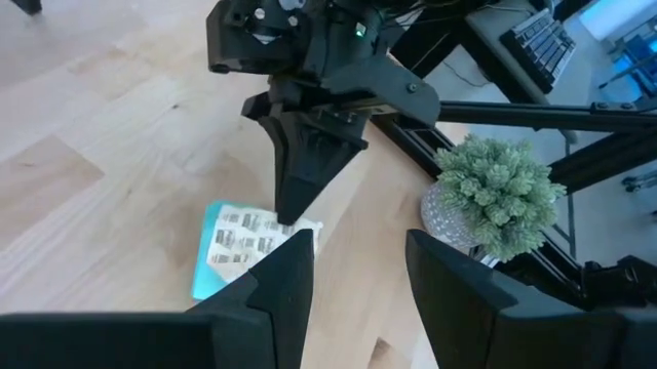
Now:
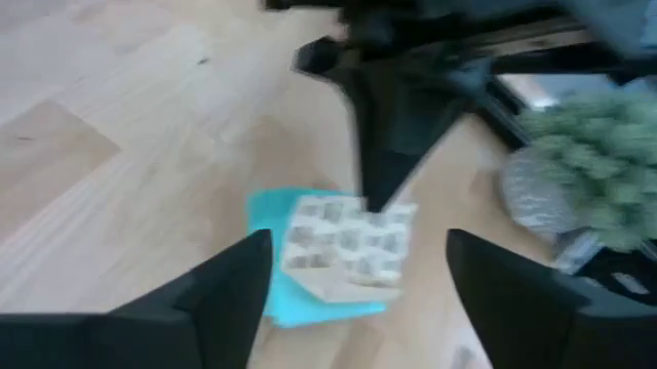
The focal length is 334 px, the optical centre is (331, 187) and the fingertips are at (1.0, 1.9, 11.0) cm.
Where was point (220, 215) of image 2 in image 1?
[183, 226]
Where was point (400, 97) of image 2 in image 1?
[301, 140]
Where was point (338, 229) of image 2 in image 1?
[256, 235]
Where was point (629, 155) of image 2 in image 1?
[500, 187]
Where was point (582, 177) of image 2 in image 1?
[474, 204]
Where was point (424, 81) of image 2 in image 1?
[317, 130]
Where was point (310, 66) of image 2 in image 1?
[250, 113]
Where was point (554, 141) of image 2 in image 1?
[453, 175]
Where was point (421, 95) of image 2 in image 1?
[320, 139]
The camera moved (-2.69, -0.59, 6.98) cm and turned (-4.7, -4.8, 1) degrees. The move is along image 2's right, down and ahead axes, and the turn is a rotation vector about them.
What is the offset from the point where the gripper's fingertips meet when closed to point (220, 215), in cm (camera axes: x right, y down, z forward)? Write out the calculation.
Same point in image 1: (183, 226)
Lens distortion: small, but the parallax is too slight for a reliable depth
Estimated depth ≈ 21.5 cm
Right of the camera = (x - centre x) * depth / focal length = (220 - 331) * 21.5 / 334 = -7.1 cm
Down from the camera = (y - centre y) * depth / focal length = (215 - 187) * 21.5 / 334 = 1.8 cm
Offset = (right, down, depth) - fingertips = (-7.1, 1.8, 21.5) - (1.0, 1.9, 11.0) = (-8.1, -0.1, 10.5) cm
Would closing now pinch that exact spot? no
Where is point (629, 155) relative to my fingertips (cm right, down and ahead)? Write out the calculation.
Same point in image 1: (500, 187)
Lens distortion: small
With the camera's turn undone = (500, 187) rotated by (4.7, 4.8, -1) degrees = (537, 155)
Parallax in x = 537 - 629 = -92 px
Pixels from centre = 537 - 331 = 206 px
Depth = (focal length * move right - pixels from centre * move ahead) / parallax = (334 * (-2.69) - 206 * 6.98) / (-92) = (-898.46 - 1437.88) / (-92) = -2336.34 / (-92) = 25.4 cm
Right of the camera ≈ 23.1 cm
Down from the camera ≈ -2.5 cm
Offset = (right, down, depth) - fingertips = (23.1, -2.5, 25.4) - (1.0, 1.9, 11.0) = (22.1, -4.4, 14.4) cm
Would closing now pinch that exact spot? no
